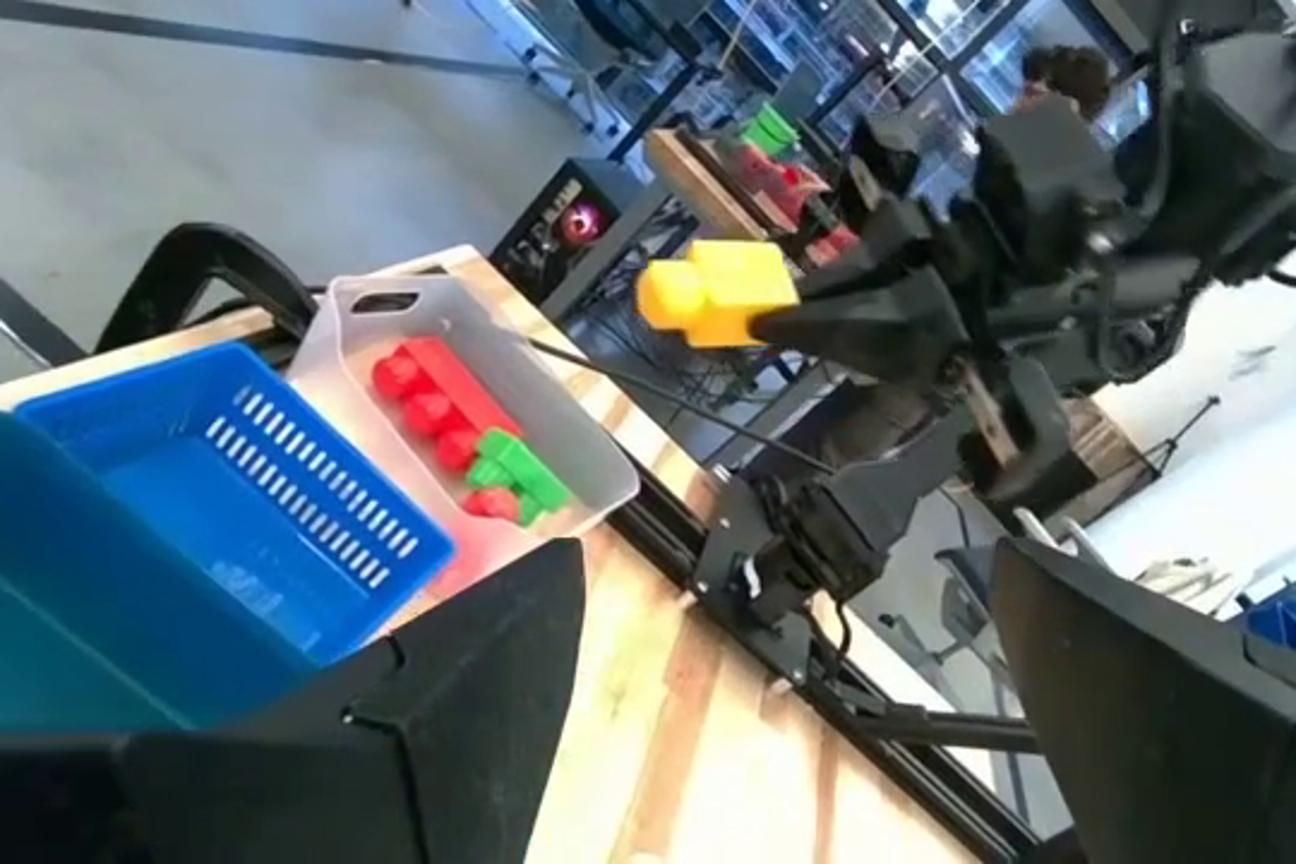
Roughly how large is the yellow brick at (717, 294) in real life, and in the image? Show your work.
True size ≈ 6.4 cm
Opposite edges: (639, 294), (795, 294)
Size in pixels = 795 - 639 = 156 px
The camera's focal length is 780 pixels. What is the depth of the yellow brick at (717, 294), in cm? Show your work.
Depth = focal length · true size / size in pixels = 780 · 6.4 / 156 = 32.0 cm
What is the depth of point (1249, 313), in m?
4.298
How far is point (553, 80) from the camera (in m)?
4.364
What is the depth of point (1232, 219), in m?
0.295
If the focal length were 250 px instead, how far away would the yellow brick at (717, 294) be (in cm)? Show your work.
Depth = focal length · true size / size in pixels = 250 · 6.4 / 156 = 10.3 cm
